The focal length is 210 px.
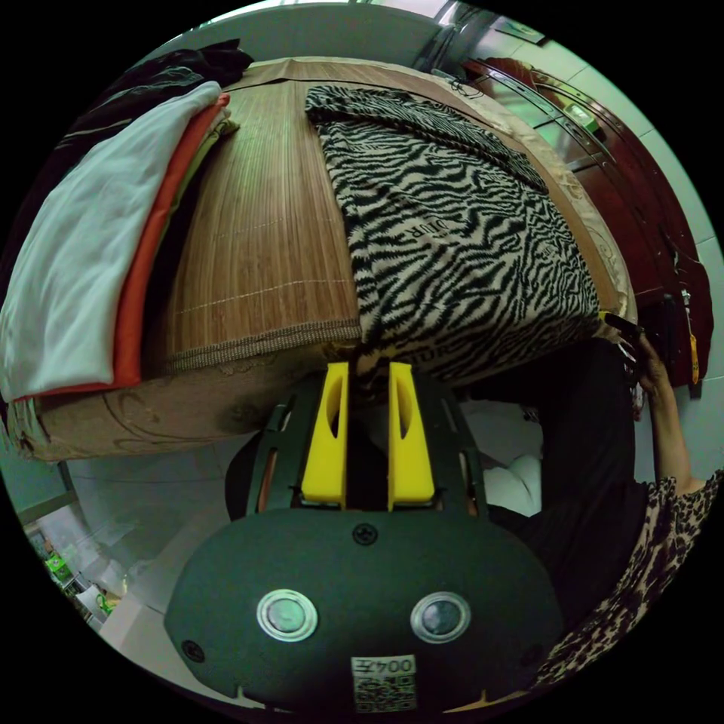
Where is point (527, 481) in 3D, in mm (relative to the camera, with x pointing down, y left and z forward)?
(256, -375, 361)

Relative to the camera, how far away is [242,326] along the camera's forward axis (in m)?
0.160

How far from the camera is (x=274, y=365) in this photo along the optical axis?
175 mm

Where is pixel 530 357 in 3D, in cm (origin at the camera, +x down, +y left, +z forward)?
(-2.3, -30.5, 32.1)

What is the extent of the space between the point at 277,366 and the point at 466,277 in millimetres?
222

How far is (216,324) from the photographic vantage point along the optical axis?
15.6 centimetres

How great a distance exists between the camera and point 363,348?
7.31 inches

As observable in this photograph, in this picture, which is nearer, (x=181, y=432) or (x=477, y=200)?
(x=181, y=432)

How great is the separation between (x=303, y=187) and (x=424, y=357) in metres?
0.242

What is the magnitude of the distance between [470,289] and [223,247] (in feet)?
0.874

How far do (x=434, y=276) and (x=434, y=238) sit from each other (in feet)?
0.180

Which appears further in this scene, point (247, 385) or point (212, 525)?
point (212, 525)

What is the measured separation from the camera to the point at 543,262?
0.269m

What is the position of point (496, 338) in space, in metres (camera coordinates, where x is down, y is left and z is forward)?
(-0.040, -0.170, 0.241)

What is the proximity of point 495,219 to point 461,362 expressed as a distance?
0.826 feet

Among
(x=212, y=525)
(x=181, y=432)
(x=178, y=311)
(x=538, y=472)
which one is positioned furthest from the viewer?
(x=212, y=525)

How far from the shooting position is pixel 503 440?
101.7 centimetres

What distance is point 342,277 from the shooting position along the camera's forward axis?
0.187 m

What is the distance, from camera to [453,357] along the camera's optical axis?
0.770ft

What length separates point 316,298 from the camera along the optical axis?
17.4 centimetres

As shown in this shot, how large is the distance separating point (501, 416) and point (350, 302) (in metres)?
1.219

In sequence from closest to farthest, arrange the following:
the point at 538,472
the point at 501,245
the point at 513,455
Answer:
the point at 501,245
the point at 538,472
the point at 513,455

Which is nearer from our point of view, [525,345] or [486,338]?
[486,338]
